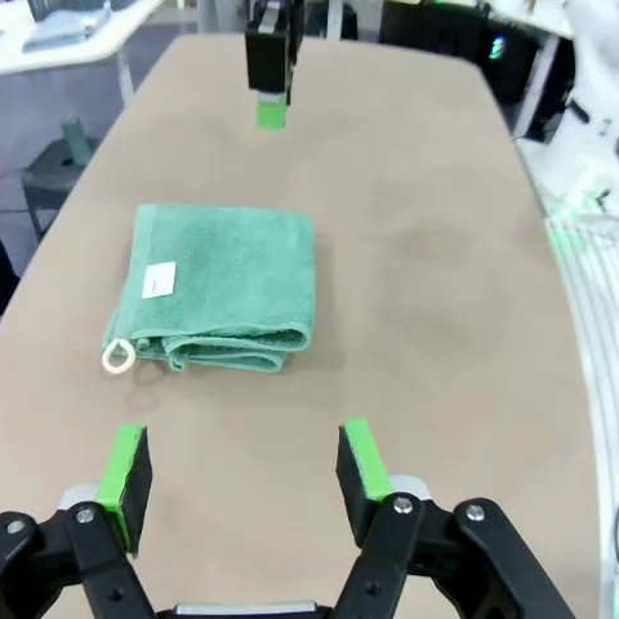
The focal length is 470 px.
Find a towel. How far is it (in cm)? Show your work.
Location: (221, 290)
Edges: (123, 288), (315, 288)
Span in pixels = 315 - 123 = 192 px
Real span ≈ 17.6 cm
Depth = focal length * real span / span in pixels = 470 * 17.6 / 192 = 43.1 cm
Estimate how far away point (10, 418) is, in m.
0.381
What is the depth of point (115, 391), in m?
0.394
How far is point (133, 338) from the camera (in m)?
0.391
